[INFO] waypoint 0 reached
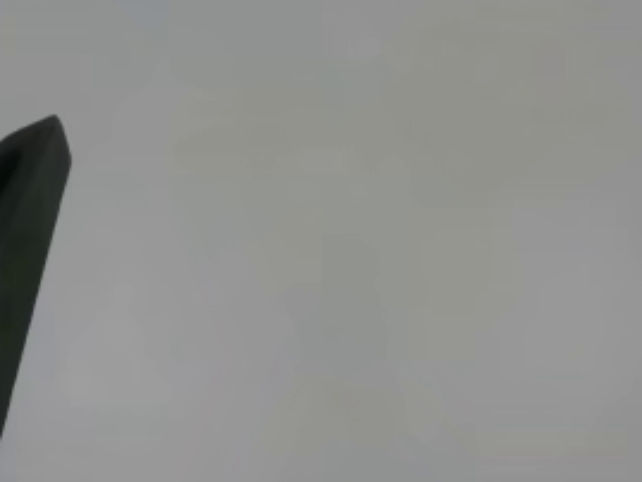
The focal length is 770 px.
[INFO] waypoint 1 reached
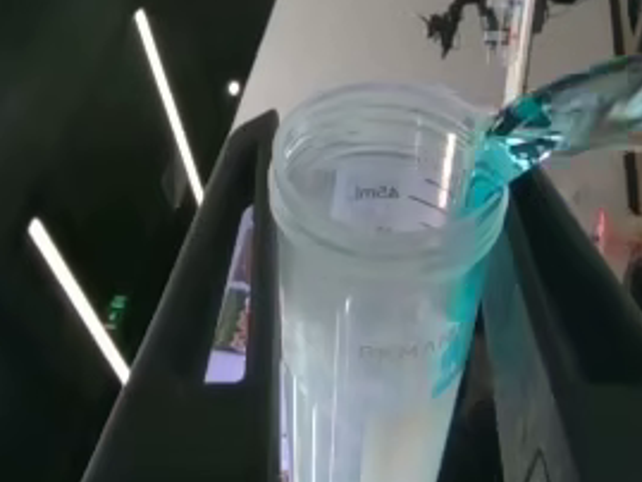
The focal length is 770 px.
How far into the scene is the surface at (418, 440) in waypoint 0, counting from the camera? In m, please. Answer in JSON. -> {"value_m": 0.242}
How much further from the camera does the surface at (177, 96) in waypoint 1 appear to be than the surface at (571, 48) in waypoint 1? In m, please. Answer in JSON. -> {"value_m": 1.514}
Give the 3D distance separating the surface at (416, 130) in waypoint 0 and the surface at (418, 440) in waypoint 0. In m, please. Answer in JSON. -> {"value_m": 0.147}
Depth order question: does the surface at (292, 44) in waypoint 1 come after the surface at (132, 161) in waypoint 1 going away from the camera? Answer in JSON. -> {"value": false}
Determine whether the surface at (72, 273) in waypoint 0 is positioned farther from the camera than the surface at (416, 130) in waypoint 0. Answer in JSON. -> {"value": false}
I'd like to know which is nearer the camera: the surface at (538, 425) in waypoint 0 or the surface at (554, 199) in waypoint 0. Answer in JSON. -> {"value": "surface at (538, 425) in waypoint 0"}
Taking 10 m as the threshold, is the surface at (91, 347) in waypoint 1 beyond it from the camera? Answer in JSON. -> {"value": false}
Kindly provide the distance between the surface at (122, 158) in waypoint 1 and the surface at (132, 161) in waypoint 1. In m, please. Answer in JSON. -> {"value_m": 0.118}
